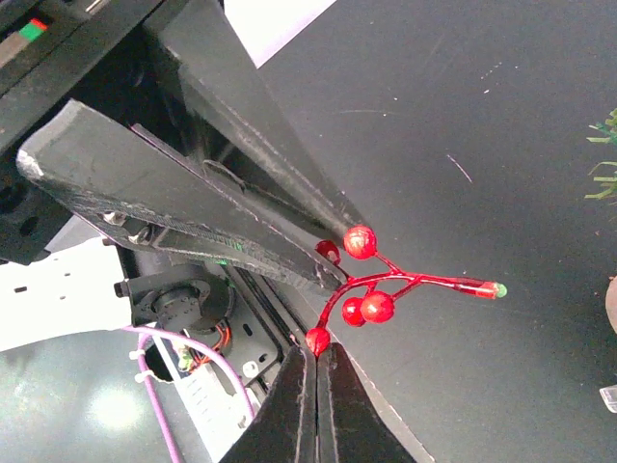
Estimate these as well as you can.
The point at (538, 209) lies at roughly thirty-six centimetres from the camera.
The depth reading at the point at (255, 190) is thirteen centimetres.
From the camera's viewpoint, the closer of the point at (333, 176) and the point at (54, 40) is the point at (54, 40).
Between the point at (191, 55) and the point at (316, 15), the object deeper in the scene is the point at (316, 15).
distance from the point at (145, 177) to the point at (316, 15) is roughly fifty-eight centimetres
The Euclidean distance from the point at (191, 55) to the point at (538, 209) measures thirty-seven centimetres.
